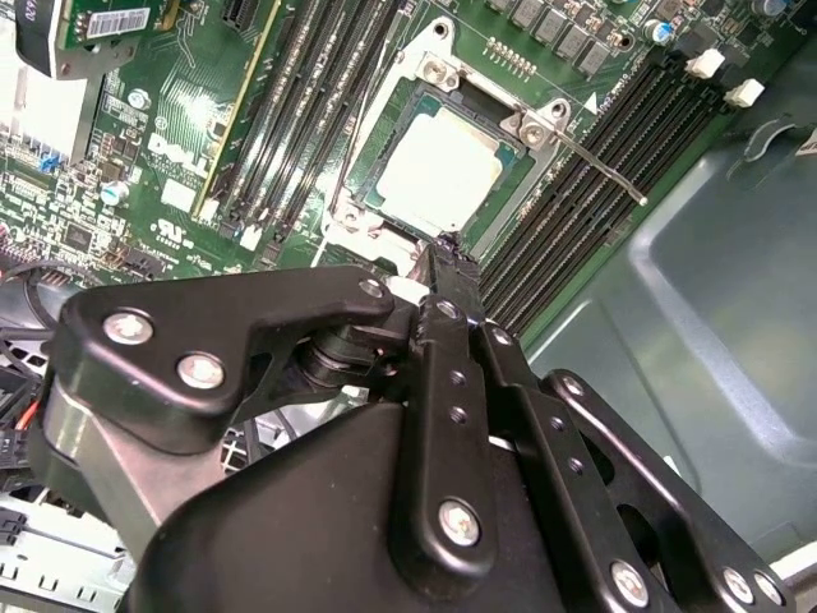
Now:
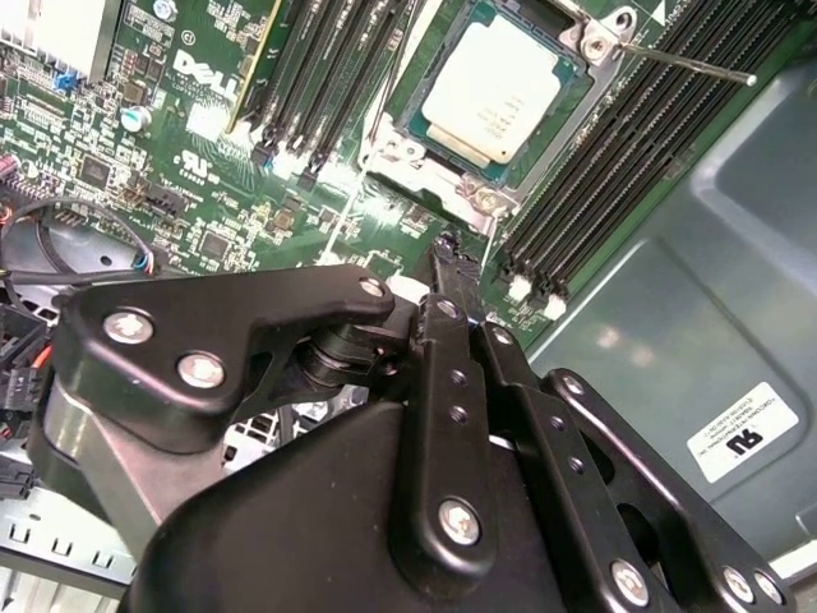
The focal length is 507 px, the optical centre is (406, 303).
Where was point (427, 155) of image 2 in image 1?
[383, 225]
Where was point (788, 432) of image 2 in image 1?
hidden
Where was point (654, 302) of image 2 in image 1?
[591, 363]
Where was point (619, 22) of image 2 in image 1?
[555, 110]
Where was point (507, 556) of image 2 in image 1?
on the gripper
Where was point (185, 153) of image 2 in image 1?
[161, 222]
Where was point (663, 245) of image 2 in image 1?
[602, 308]
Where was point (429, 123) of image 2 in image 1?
[383, 199]
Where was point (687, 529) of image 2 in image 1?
on the gripper
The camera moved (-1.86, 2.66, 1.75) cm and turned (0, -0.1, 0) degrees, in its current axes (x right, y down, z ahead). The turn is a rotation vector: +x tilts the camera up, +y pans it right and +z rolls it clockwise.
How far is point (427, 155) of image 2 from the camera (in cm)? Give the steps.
Same point in image 1: (383, 225)
Lens distortion: small
With the camera's turn undone = (383, 225) rotated by (0, 0.1, 0) degrees = (384, 225)
Disparity in y = 225 - 155 = 70 px
Pixels from centre = 225 - 303 = -78 px
Depth = (focal length * move down - pixels from centre * move ahead) / disparity = (507 * 2.66 - (-78) * 1.75) / 70 = (1348.62 - (-136.5)) / 70 = 1485.12 / 70 = 21.2 cm
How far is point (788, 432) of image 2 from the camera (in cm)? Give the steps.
Same point in image 1: hidden, so can't triangulate
Depth by eye ≈ 13.2 cm
